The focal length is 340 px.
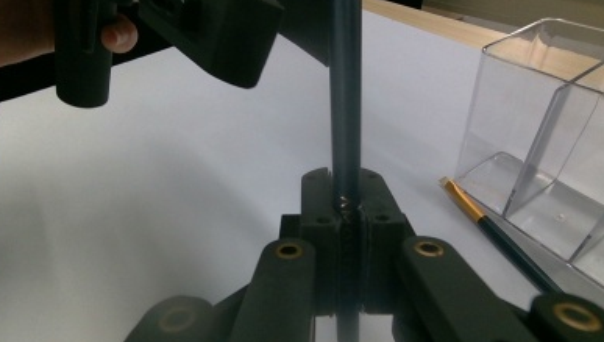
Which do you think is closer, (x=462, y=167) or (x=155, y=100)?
(x=462, y=167)

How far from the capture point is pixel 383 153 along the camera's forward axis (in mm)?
277

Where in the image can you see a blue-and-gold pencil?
(344, 89)

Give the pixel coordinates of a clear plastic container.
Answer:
(556, 136)

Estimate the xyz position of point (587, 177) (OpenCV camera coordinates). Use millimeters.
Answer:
(134, 3, 155)

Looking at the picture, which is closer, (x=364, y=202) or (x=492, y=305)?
(x=492, y=305)

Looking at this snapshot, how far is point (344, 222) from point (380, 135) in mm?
224

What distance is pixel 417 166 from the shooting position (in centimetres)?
26.0

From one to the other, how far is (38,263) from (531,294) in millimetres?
321

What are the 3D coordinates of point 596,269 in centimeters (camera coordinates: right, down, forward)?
(15.9, 5.3, 17.7)

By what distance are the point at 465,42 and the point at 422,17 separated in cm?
10.7

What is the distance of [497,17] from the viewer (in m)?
1.40

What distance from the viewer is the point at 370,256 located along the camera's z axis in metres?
0.08

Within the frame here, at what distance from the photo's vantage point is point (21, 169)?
1.089ft

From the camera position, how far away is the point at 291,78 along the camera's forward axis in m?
0.39

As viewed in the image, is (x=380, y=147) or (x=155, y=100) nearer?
(x=380, y=147)

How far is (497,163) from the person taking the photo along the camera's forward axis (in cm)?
19.7

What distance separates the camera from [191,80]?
425 millimetres

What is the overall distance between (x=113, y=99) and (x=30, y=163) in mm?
117
